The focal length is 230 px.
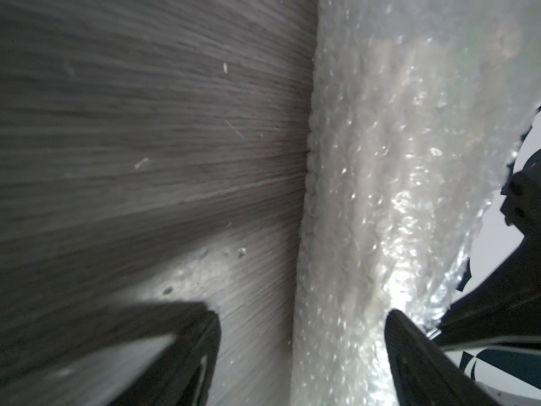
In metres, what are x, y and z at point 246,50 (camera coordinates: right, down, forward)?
(-0.008, -0.052, 0.083)

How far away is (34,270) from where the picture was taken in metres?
0.058

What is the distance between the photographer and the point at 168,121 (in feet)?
0.232

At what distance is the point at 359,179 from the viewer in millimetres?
86

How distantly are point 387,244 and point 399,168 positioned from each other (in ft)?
0.094

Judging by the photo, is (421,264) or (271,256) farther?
(271,256)

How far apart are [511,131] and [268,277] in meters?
0.114

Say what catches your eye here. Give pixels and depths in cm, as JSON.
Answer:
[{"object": "cream-white vase", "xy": [381, 197], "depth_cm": 8.4}]

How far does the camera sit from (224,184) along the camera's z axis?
3.52 inches

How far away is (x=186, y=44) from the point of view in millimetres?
69

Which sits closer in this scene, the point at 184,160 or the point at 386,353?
the point at 184,160

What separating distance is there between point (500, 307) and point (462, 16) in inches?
3.91

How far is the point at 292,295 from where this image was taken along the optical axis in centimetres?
14.0

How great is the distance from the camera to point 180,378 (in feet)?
0.227

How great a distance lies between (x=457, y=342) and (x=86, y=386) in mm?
132

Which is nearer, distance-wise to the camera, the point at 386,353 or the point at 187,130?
the point at 187,130

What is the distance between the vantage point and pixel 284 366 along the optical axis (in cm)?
14.9

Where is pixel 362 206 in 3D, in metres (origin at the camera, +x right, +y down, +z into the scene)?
(0.038, 0.001, 0.089)
